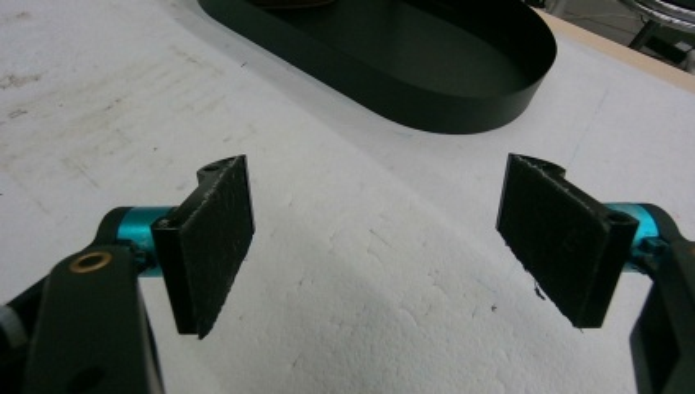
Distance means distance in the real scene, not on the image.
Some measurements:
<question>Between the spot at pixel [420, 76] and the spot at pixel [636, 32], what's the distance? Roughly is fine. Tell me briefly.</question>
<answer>The distance is about 199 centimetres.</answer>
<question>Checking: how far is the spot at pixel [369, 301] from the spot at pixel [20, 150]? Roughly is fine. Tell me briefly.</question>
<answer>It's about 20 centimetres.</answer>
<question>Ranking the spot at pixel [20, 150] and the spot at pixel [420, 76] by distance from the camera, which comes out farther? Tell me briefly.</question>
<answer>The spot at pixel [420, 76] is the farther one.</answer>
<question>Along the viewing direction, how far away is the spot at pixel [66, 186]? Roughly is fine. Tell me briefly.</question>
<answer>18 centimetres from the camera.</answer>
